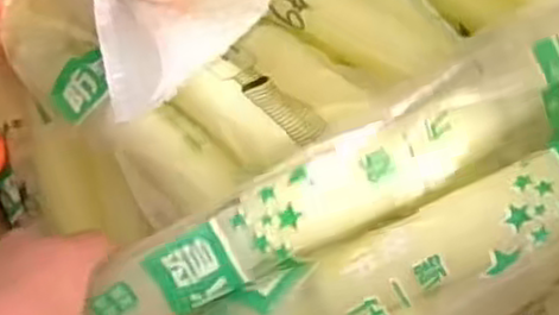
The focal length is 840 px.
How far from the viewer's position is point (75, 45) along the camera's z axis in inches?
22.04

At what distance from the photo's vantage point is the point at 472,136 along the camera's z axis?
42.8 cm

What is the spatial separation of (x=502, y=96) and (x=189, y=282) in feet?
0.62

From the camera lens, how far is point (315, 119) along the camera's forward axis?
46.9 cm

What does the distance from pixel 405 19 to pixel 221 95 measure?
0.14 metres

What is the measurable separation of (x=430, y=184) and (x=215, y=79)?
0.463 ft

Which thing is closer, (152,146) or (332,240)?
(332,240)

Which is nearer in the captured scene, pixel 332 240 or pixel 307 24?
pixel 332 240

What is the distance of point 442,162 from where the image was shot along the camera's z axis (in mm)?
422

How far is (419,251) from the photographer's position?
0.41m

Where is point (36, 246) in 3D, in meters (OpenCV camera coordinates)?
(-0.096, 0.035, 0.344)

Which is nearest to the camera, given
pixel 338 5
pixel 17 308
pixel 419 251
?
pixel 17 308

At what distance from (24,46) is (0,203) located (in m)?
0.14

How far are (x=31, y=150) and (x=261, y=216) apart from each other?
0.27m

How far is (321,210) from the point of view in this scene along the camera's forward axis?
412 mm

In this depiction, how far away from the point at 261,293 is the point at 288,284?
0.047ft

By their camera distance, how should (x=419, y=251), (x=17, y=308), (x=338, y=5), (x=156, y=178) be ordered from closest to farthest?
1. (x=17, y=308)
2. (x=419, y=251)
3. (x=156, y=178)
4. (x=338, y=5)

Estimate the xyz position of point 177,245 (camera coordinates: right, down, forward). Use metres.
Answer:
(-0.049, 0.042, 0.411)

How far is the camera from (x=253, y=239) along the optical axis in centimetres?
41.2

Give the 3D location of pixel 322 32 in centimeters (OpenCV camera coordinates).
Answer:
(2.7, -7.9, 53.2)

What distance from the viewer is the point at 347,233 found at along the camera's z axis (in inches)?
16.48

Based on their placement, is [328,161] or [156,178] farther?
[156,178]

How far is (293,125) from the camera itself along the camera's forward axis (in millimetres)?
473
